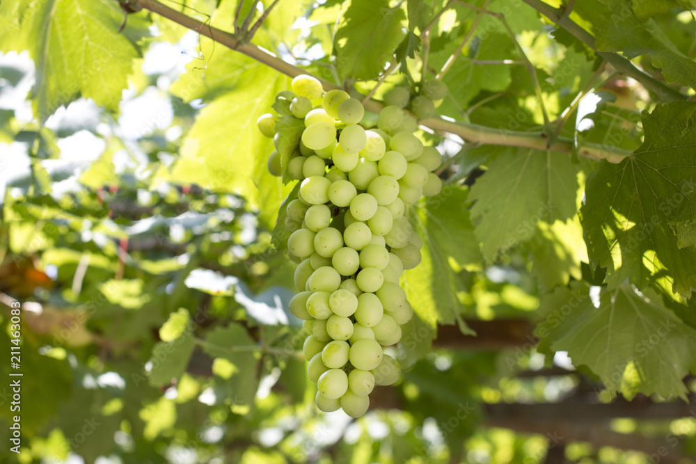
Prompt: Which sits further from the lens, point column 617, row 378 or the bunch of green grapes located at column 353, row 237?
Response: point column 617, row 378

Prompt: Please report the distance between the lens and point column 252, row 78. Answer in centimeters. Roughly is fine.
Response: 50 cm

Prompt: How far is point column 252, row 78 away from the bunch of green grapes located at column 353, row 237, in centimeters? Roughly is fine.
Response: 20 cm

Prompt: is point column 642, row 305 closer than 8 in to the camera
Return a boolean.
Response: false

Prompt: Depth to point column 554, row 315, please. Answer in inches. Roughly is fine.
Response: 20 in

